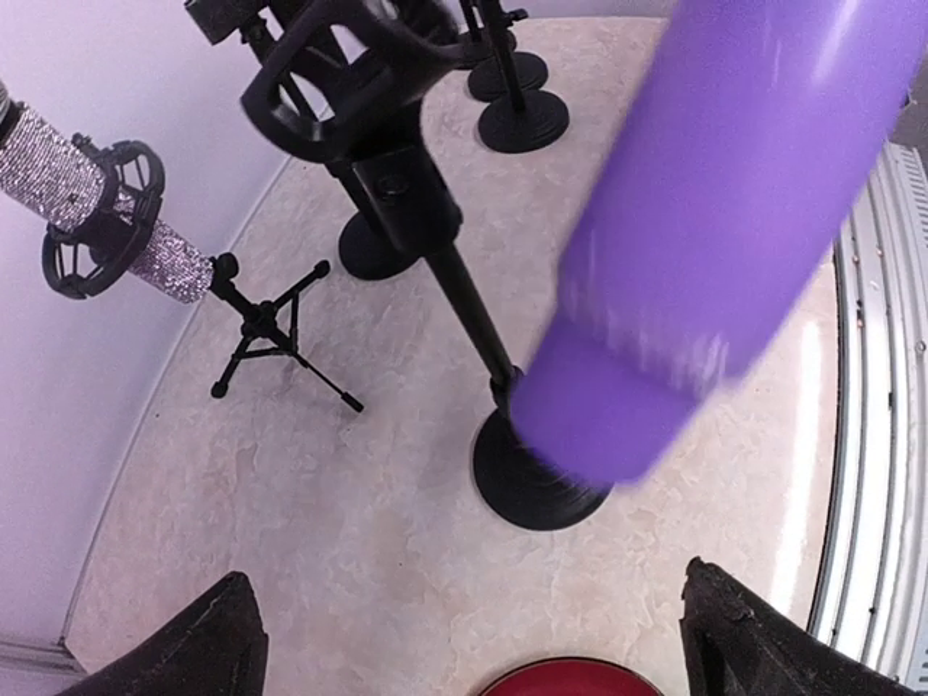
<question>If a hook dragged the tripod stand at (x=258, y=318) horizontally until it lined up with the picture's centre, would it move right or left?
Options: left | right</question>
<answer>right</answer>
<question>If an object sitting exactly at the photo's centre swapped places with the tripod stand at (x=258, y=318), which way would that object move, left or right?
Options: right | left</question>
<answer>left</answer>
